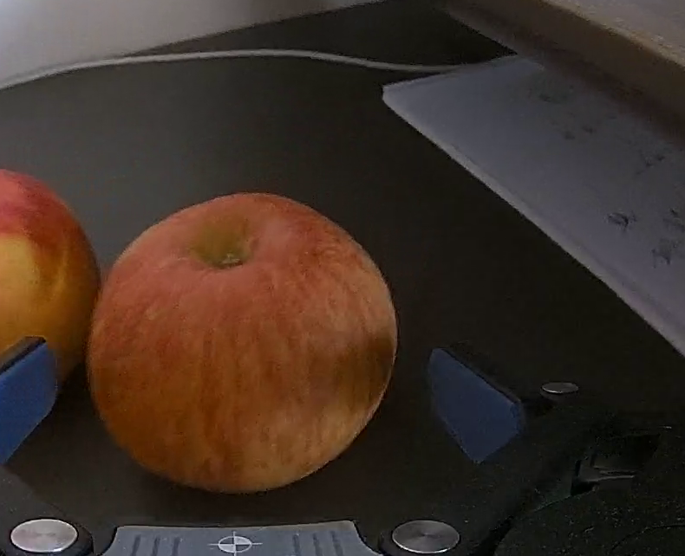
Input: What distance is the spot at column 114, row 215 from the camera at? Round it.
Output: Looks like 28 centimetres.
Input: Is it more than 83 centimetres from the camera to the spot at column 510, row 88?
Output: no
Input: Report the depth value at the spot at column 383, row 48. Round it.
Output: Estimated at 40 centimetres.
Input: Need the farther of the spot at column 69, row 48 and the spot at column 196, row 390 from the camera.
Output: I'd go with the spot at column 69, row 48.
